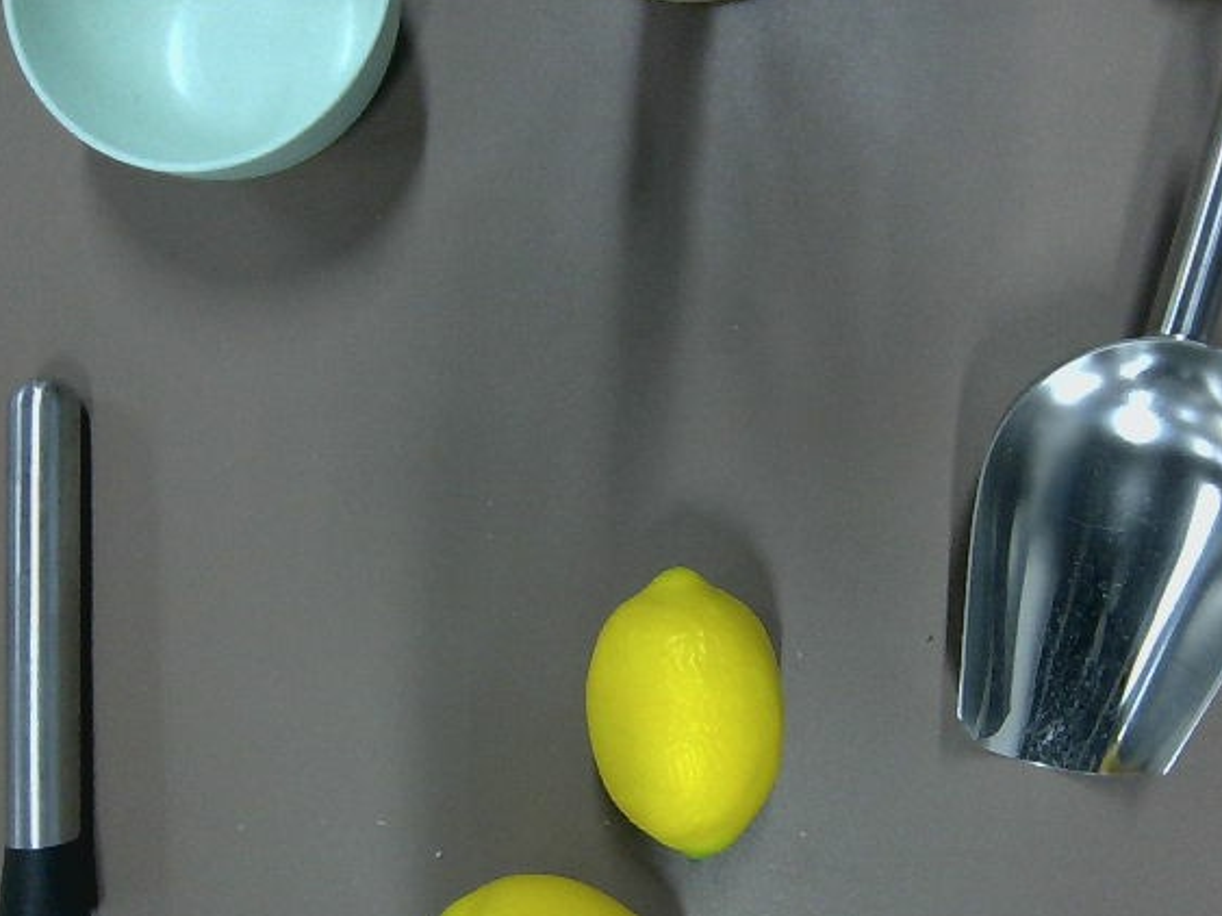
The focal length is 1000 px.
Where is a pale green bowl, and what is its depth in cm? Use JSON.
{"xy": [194, 85], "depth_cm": 37.7}
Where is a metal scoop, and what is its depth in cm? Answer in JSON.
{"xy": [1140, 513], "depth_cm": 31.7}
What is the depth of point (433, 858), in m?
0.374
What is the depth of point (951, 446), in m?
0.354
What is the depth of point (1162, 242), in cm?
34.6
